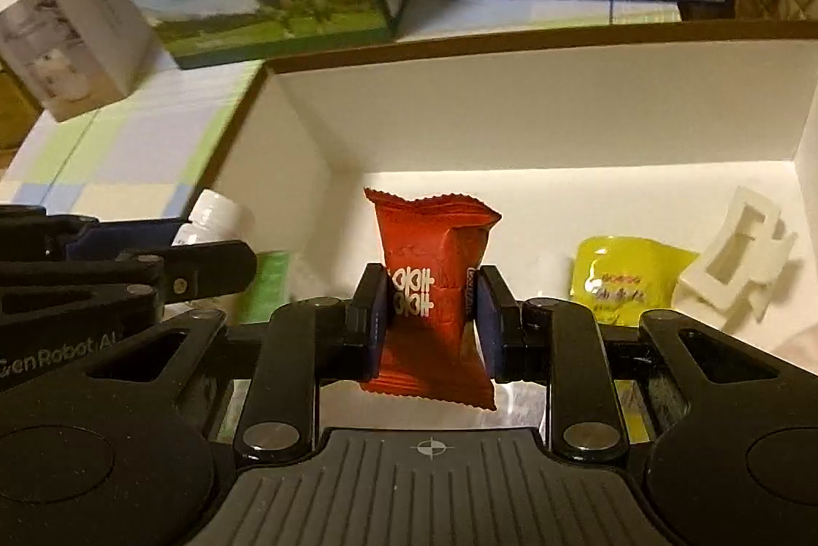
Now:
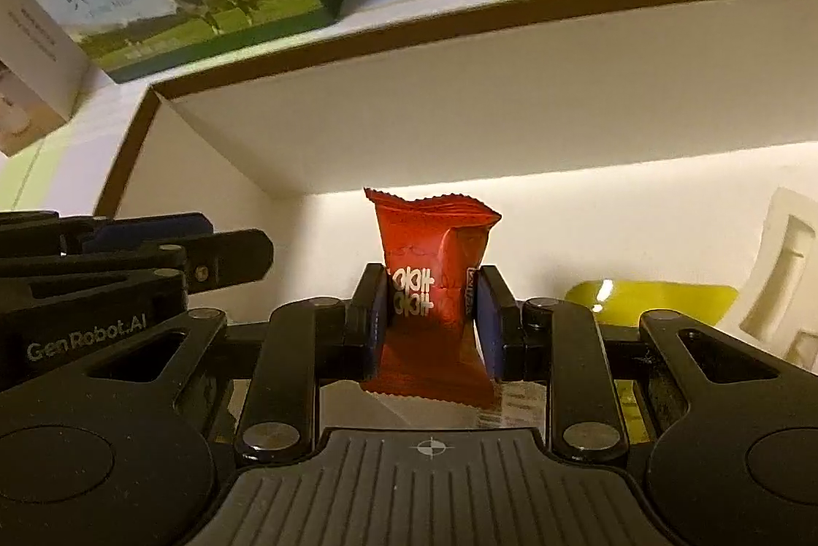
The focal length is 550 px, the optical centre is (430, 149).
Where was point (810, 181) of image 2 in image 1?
[766, 189]
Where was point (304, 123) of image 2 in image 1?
[385, 106]
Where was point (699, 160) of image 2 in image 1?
[681, 167]
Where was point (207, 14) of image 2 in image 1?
[283, 18]
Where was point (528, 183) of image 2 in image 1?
[549, 175]
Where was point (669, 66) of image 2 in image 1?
[663, 88]
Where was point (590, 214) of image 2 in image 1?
[596, 200]
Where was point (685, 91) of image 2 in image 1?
[674, 108]
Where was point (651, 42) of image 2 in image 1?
[652, 67]
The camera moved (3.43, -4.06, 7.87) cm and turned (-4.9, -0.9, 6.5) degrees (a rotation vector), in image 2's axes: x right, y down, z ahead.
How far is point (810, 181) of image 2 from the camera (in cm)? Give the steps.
Same point in image 1: (766, 189)
Lens distortion: too large to triangulate
Depth by eye: about 22.2 cm
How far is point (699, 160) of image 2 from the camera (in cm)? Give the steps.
Same point in image 1: (681, 167)
Lens distortion: too large to triangulate
Depth by eye: about 25.1 cm
